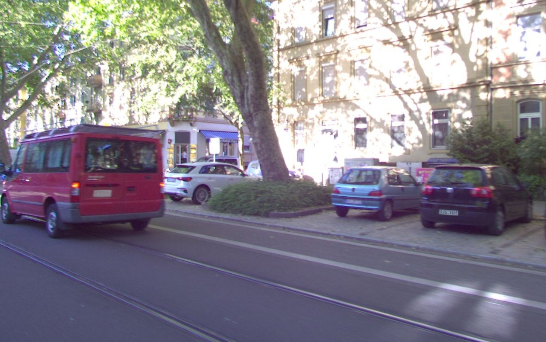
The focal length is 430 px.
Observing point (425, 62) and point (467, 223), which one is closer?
point (467, 223)

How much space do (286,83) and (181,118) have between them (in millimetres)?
13332

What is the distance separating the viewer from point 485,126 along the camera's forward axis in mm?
17215

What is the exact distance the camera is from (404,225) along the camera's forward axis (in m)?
10.2

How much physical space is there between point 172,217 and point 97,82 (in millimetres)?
44806

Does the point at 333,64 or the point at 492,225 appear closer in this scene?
the point at 492,225

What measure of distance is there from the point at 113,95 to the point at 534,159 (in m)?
41.8

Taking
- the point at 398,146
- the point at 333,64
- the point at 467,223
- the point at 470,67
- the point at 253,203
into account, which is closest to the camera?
the point at 467,223

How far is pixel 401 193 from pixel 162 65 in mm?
24954

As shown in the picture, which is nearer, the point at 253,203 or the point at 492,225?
the point at 492,225

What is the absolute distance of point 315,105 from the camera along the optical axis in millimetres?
26642

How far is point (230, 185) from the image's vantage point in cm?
1414

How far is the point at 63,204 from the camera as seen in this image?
8587 millimetres

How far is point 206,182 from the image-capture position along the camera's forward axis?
49.7 feet

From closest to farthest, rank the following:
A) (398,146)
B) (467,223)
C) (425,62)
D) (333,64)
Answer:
(467,223), (425,62), (398,146), (333,64)

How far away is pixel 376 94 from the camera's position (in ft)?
76.5

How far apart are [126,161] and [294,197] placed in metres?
4.75

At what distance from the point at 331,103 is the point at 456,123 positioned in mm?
7848

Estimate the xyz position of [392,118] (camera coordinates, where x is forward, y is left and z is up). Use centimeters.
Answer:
(2282, -651, 275)

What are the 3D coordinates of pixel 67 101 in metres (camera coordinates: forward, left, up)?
(55.82, 25.81, 8.48)

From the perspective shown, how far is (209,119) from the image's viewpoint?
40072mm

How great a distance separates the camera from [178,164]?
892 centimetres

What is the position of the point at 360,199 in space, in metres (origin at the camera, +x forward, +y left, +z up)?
(10.78, -2.22, -0.70)
